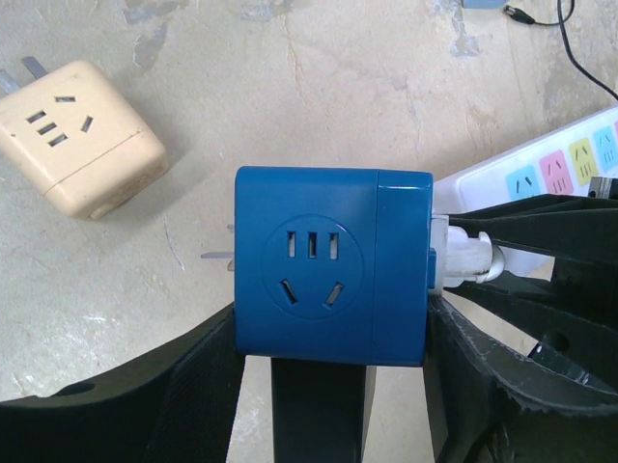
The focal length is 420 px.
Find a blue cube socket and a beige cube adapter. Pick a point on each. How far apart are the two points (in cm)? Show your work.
Blue cube socket: at (334, 267), depth ≈ 12.0 cm
Beige cube adapter: at (65, 125), depth ≈ 18.9 cm
Difference across the image ≈ 14.2 cm
Depth difference = 18.9 − 12.0 = 6.9 cm
Distance = √(difference across the image² + depth difference²) = √(14.2² + 6.9²) = 15.8 cm
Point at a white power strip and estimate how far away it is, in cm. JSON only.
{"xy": [602, 147], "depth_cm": 38.4}
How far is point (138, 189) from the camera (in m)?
0.241
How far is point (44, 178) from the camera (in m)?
0.186
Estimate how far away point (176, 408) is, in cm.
8.1
